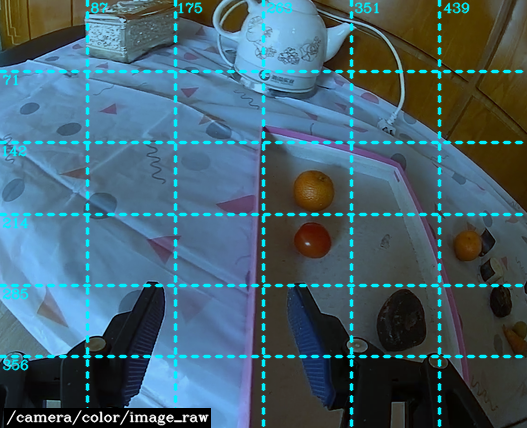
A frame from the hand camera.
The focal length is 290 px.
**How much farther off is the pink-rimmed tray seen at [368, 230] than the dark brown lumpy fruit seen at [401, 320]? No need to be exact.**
0.09 m

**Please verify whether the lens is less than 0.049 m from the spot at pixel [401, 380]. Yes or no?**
no

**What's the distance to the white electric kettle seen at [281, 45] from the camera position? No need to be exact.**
0.37 m

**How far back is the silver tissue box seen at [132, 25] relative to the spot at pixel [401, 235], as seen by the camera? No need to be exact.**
0.08 m

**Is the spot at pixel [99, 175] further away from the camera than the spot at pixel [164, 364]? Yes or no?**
yes

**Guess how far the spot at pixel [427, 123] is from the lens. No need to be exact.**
0.49 m

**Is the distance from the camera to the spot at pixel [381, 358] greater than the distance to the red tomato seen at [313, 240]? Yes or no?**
no

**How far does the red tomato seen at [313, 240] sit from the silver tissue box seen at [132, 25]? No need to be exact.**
0.45 m

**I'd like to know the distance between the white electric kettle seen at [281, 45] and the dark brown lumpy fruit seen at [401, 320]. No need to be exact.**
0.38 m

